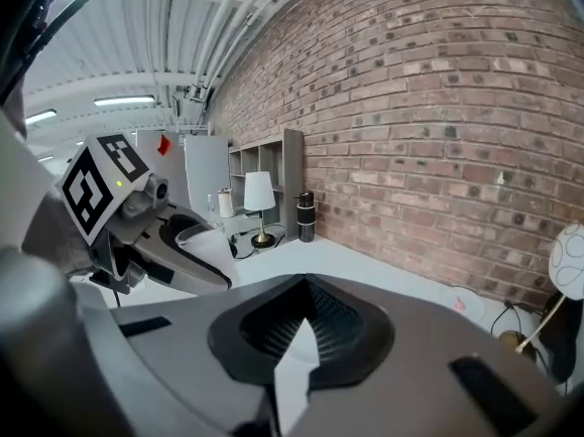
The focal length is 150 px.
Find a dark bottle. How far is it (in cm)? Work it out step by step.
Pixel: (306, 219)
Edge pixels: (306, 191), (306, 241)
Size in pixels = 241 - 191 = 50 px
Actual size ≈ 25.2 cm
Distance from the camera = focal length × actual size / size in pixels = 150 × 25.2 / 50 = 75.6 cm
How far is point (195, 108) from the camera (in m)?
2.646
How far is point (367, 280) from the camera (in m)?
0.491
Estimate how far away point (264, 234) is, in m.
0.792
